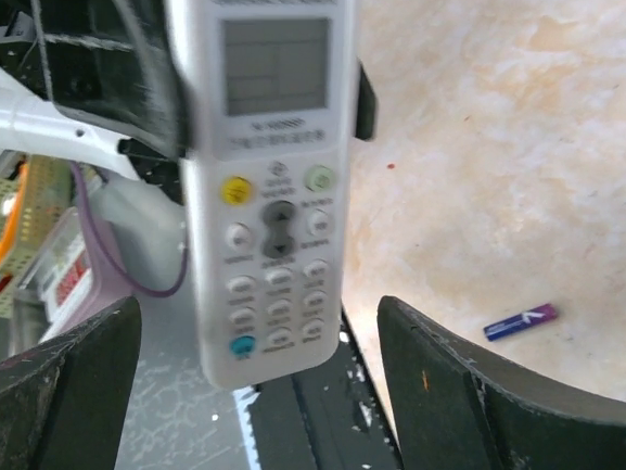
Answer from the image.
[INFO] depth to the spot at x=315, y=238 (cm): 14.3
[INFO] the spot at x=328, y=410 depth value (cm): 36.6
[INFO] the spot at x=567, y=152 camera range (cm): 33.0
[INFO] the spot at x=346, y=81 distance to camera (cm): 12.9
[INFO] dist the spot at x=218, y=93 to the spot at x=346, y=81 (cm): 3.6
[INFO] the spot at x=218, y=93 depth from viewpoint (cm): 11.3
[INFO] the spot at x=183, y=328 depth from viewpoint (cm): 49.8
